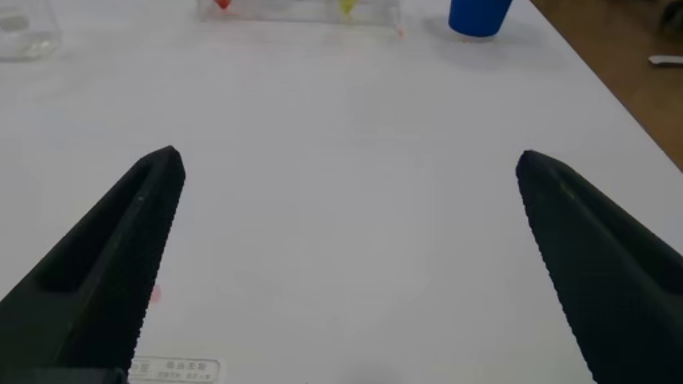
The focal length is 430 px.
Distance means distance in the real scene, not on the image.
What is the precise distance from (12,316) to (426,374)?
18.7cm

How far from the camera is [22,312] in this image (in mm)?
80

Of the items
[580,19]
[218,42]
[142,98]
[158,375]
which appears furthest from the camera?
[580,19]

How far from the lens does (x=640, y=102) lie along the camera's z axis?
1856mm

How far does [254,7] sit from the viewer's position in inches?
20.12

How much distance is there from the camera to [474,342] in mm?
234

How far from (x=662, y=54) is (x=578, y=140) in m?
2.375

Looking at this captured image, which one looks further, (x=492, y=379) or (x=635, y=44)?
(x=635, y=44)

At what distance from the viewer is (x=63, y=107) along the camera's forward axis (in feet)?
1.181

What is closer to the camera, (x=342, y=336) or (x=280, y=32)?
(x=342, y=336)

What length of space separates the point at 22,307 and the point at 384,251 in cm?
21.2

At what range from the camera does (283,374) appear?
0.698 ft

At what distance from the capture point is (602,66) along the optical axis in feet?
6.769

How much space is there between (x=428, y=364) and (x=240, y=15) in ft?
1.469

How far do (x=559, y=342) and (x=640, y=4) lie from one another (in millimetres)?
3193

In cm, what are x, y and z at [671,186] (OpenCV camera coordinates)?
(25.0, -0.5, 33.9)

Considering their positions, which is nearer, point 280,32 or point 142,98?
point 142,98

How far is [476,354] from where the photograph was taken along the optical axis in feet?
0.752

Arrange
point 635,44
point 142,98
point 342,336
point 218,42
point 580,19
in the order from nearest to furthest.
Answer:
point 342,336 < point 142,98 < point 218,42 < point 635,44 < point 580,19

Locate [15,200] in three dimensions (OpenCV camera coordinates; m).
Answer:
(-0.221, 0.006, 0.280)

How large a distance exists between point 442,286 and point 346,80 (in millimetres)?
238

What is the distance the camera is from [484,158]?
348 millimetres

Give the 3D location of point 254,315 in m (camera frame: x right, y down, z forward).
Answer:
(-0.048, 0.067, 0.234)
